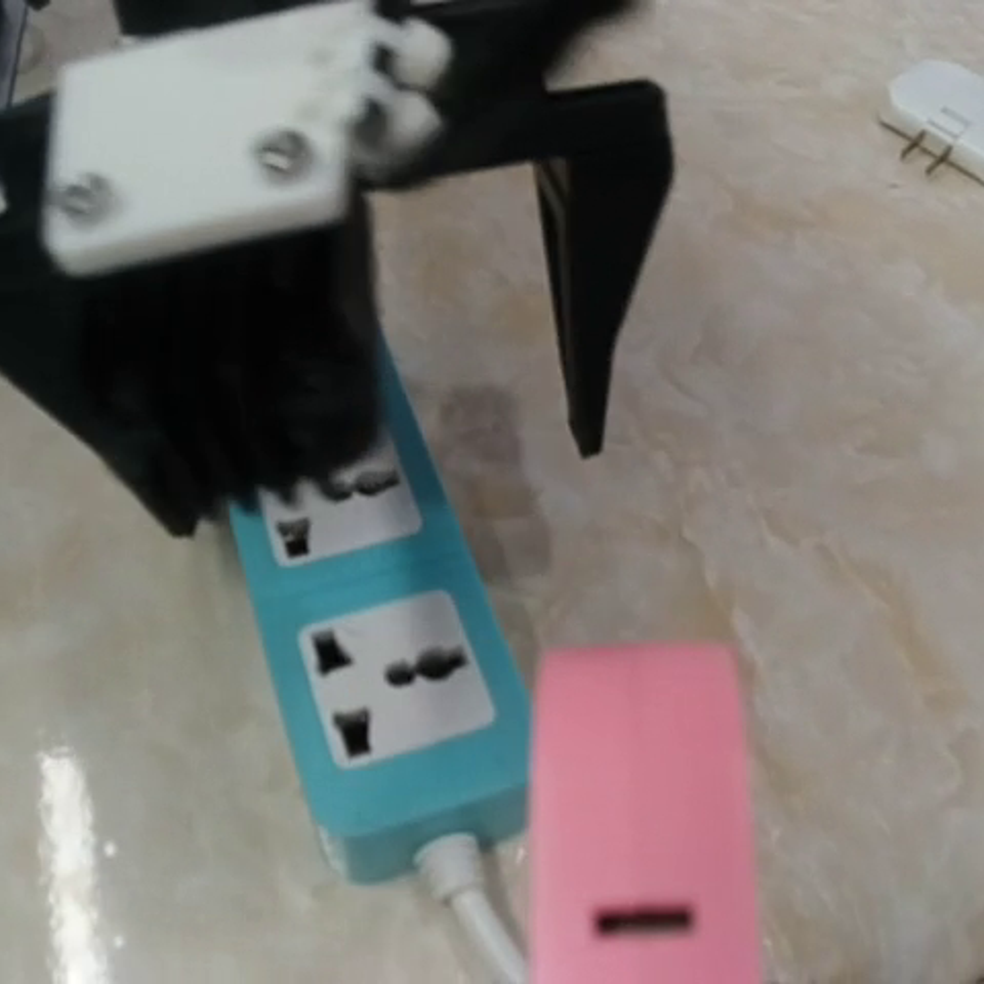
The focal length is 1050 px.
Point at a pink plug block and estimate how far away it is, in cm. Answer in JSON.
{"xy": [642, 821], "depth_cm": 7.5}
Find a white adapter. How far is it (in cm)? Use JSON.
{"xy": [974, 128], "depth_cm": 40.5}
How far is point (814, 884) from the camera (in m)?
0.226
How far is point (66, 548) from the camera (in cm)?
24.9
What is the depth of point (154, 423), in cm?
11.0
